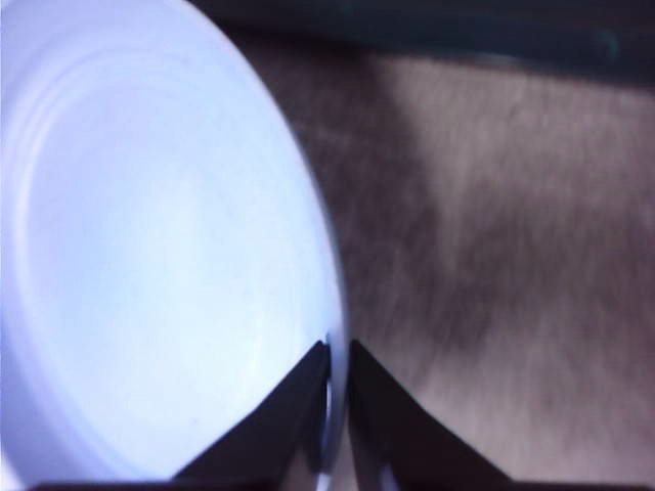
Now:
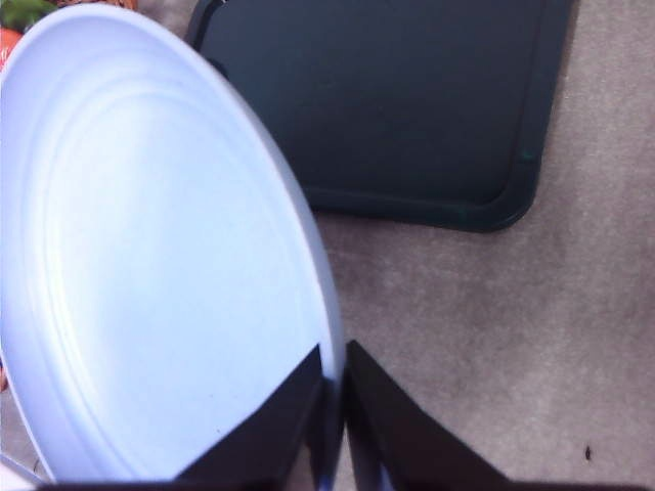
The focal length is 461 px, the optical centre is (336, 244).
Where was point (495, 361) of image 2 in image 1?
[631, 378]
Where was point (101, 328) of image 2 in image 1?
out of view
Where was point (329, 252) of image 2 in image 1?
[297, 127]
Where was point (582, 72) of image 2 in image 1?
out of view
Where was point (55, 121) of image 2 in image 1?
out of view
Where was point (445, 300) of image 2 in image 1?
[535, 245]
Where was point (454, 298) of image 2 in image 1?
[556, 242]
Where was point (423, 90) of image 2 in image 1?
out of view
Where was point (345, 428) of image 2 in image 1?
on the gripper
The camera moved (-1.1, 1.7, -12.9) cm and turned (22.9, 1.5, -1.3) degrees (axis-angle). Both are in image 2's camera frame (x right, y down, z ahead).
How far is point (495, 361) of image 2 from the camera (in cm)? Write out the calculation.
Match in image 1: (631, 378)
Lens distortion: small
Corrected for the turn = (631, 378) rotated by (-22.9, -1.5, 1.3) degrees = (675, 622)
Parallax in y = 622 − 361 = 261 px
Pixels from centre = 622 − 244 = 378 px
Depth = (focal length × move down − pixels from centre × move ahead) / parallax = (461 × 1.7 − 378 × (-12.9)) / 261 = (783.7 − (-4876.2)) / 261 = 5659.9 / 261 = 21.7 cm
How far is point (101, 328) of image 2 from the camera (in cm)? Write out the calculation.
Match in image 1: out of view, so can't triangulate
Estimated depth ≈ 20.1 cm
